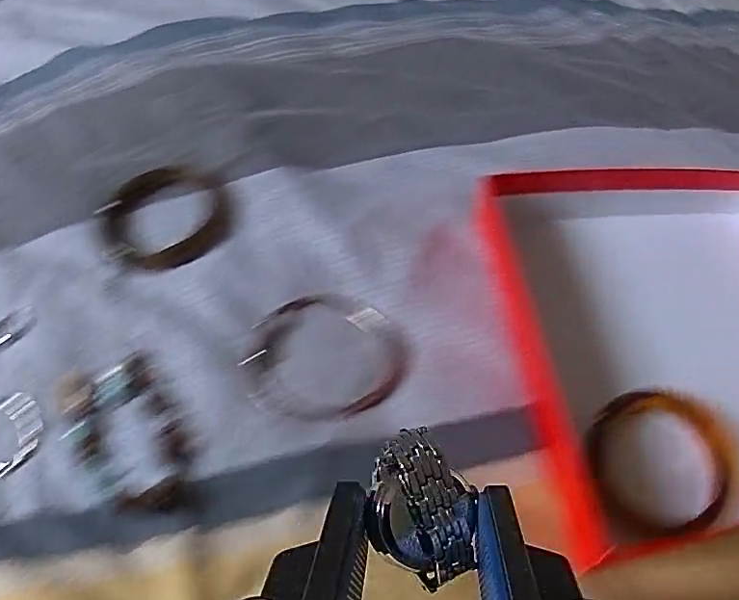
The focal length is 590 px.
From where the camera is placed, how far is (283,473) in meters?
0.242

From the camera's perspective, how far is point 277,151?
373 millimetres

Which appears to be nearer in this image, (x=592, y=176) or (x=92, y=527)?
(x=92, y=527)

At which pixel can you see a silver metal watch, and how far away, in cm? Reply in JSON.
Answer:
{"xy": [417, 498], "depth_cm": 11.3}

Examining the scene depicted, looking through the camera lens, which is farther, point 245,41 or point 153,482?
point 245,41

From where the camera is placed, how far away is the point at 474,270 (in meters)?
0.319

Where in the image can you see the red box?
[528, 308]

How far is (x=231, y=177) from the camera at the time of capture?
1.172 ft

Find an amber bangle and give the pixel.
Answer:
[659, 463]

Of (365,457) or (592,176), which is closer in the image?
(365,457)

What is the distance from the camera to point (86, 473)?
23.9 cm

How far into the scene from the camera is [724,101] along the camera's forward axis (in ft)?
1.486

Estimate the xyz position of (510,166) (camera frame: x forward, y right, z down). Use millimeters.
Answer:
(369, 89, -87)

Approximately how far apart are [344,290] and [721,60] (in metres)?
0.501

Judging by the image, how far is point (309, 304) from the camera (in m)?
0.302

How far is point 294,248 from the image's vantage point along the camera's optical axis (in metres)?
0.324

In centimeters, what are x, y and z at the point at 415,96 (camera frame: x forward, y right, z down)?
(42.3, 3.2, -15.1)

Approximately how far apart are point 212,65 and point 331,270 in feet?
0.820

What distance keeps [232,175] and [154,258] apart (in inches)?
2.96

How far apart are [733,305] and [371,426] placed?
0.227m

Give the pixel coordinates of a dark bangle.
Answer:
(166, 221)
